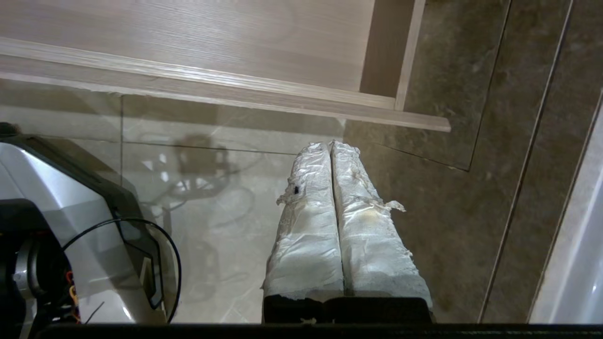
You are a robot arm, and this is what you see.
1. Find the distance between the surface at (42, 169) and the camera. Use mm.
~458 millimetres
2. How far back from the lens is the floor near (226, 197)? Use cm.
~75.9 centimetres
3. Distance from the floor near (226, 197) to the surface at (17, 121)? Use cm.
~42.8 centimetres
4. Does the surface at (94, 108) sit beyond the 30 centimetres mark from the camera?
Yes
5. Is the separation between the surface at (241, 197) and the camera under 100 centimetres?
Yes
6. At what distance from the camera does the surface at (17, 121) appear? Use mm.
~565 millimetres
